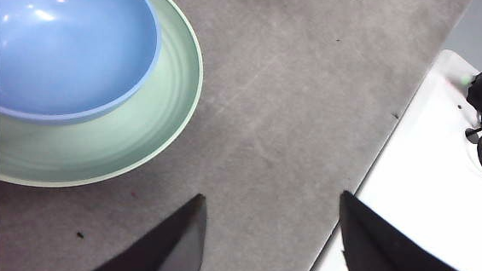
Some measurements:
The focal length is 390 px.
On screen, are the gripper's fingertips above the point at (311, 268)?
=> Yes.
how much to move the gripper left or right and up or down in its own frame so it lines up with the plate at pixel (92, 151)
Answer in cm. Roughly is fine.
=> Left 12 centimetres, then down 5 centimetres.
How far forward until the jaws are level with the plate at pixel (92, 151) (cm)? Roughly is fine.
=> 13 centimetres.
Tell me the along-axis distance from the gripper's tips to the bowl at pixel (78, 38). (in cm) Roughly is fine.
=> 18 centimetres.
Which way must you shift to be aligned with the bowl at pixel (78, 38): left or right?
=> Left.
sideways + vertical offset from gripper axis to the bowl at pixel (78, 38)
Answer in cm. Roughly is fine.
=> Left 14 centimetres, then up 2 centimetres.
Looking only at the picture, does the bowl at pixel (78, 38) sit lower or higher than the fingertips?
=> Higher.
